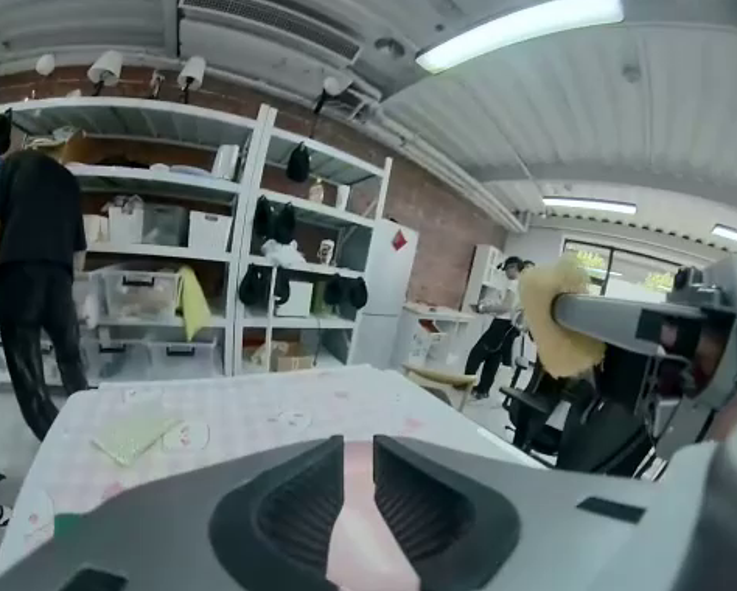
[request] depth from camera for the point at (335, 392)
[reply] 0.5 m
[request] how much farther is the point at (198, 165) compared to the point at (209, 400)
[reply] 1.1 m
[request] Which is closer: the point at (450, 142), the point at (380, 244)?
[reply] The point at (380, 244)
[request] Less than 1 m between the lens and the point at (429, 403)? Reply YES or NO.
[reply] YES
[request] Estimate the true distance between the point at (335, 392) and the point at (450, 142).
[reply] 3.3 m
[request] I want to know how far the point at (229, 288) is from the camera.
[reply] 1.3 m
